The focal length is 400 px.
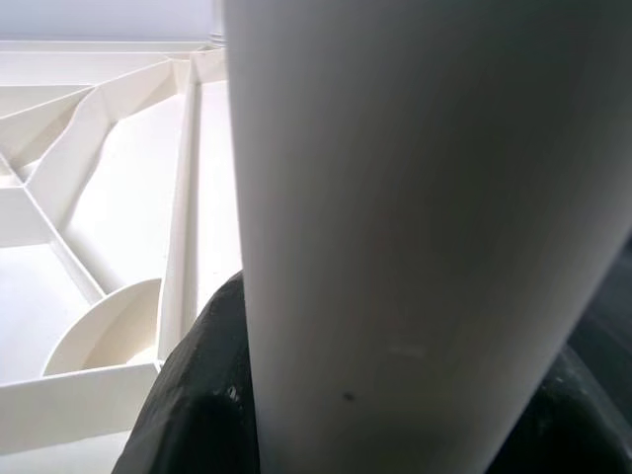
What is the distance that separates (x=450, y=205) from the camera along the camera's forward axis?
47 mm

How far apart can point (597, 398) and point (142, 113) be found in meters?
0.33

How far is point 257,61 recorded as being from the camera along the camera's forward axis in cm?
4.7

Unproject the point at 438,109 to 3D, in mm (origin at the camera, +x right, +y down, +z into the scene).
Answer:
(13, -13, 43)

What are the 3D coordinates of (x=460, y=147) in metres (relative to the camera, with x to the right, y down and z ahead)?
(0.016, -0.009, 0.044)

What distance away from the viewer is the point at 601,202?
4.9 cm

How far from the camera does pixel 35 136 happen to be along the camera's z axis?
26.7 cm

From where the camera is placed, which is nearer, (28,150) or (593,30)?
(593,30)

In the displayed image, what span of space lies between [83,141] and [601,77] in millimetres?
287

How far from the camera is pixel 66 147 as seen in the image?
24.4 cm

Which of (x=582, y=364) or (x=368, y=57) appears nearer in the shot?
(x=368, y=57)

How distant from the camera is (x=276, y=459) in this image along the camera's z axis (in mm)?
63

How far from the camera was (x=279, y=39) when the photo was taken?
0.04 metres

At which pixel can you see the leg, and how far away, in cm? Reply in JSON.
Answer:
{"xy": [415, 217], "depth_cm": 4.8}

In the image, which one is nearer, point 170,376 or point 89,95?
point 170,376

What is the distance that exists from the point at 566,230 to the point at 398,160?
0.077 ft

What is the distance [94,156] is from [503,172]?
0.864 ft

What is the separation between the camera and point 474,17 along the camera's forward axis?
39mm
